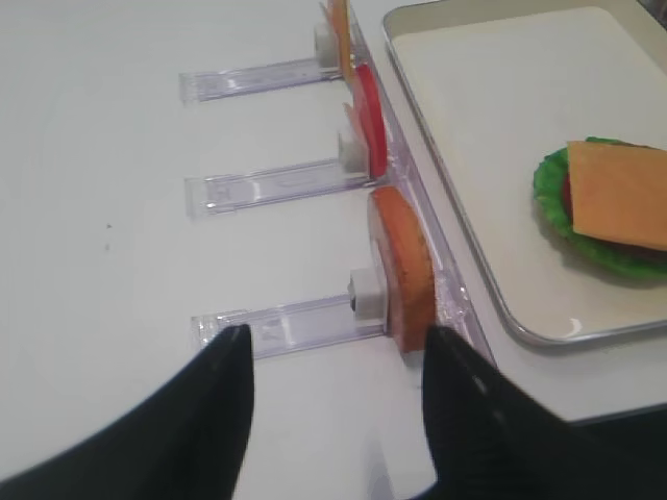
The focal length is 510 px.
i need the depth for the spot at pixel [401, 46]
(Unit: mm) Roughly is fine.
515 mm.
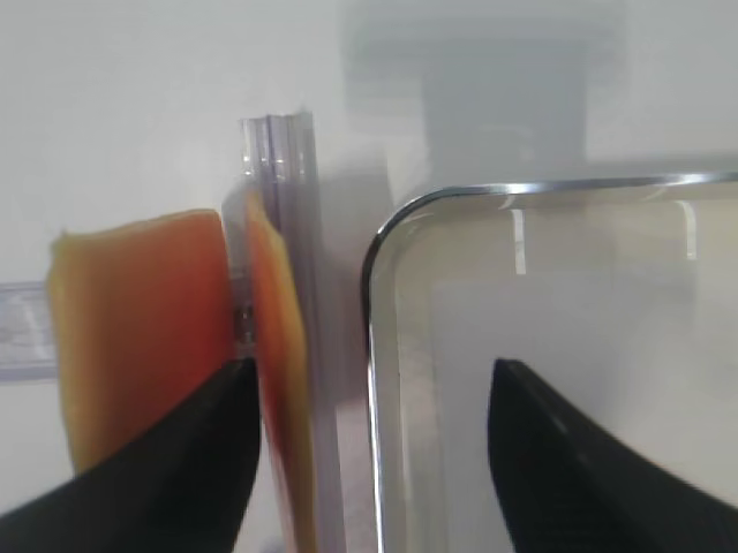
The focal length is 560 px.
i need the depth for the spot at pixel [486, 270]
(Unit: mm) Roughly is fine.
192 mm.
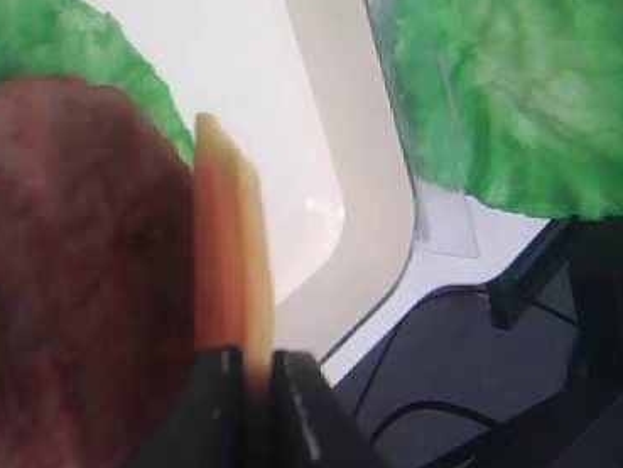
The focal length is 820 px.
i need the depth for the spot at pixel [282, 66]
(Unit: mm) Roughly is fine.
263 mm.
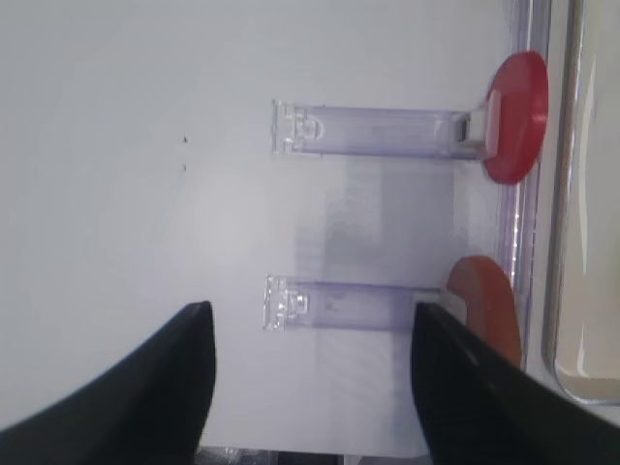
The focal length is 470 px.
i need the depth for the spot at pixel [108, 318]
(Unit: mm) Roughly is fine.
350 mm.
